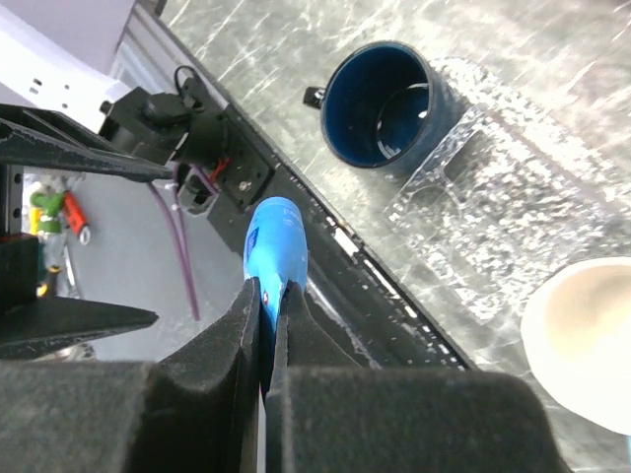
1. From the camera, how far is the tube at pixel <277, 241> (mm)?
169
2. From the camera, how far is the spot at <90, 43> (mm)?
635
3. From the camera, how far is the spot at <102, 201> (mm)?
701
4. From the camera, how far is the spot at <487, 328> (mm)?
350
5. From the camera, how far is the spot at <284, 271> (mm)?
144
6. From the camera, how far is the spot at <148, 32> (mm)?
614
